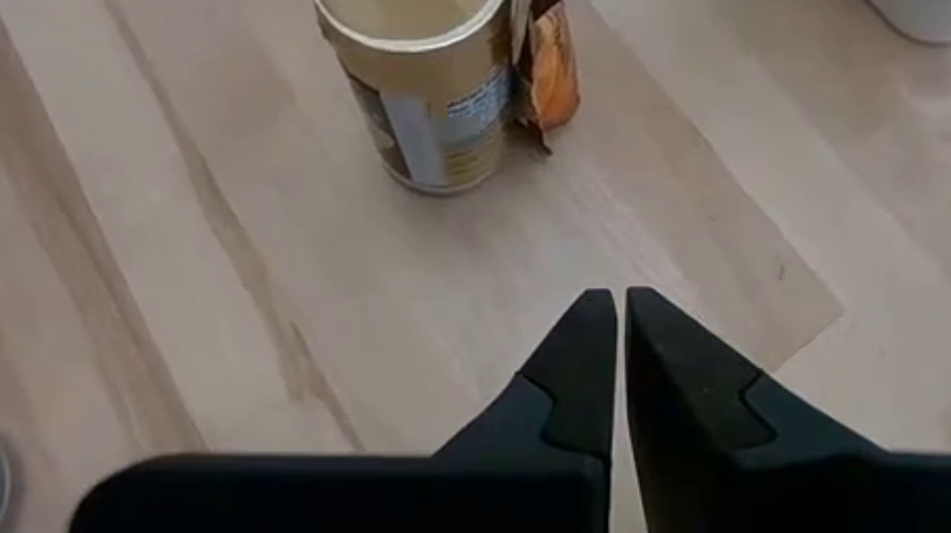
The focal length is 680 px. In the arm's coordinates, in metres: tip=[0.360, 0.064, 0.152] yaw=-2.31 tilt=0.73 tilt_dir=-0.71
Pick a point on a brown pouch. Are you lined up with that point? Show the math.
Brown pouch: pixel (540, 44)
Going straight down, the gripper lands at: (589, 397)
Error right in the image ≈ -0.017 m
Error up in the image ≈ 0.106 m
Image right, in the arm's axes = (cos(yaw), sin(yaw)) = (cos(-2.31), sin(-2.31)) = (-0.674, -0.739)
Image up, in the arm's axes = (-sin(yaw), cos(yaw)) = (0.739, -0.674)
Move = error right × image right + error up × image up = -0.017 × (-0.674, -0.739) + 0.106 × (0.739, -0.674) = (0.090, -0.059) m
New position = tip + move = (0.360, 0.064) + (0.090, -0.059) = (0.450, 0.005) m
Length of the move = √(0.090² + (-0.059)²) = 0.108 m
Lined up (within 0.02 m)? 0.108 ≥ 0.02, so no
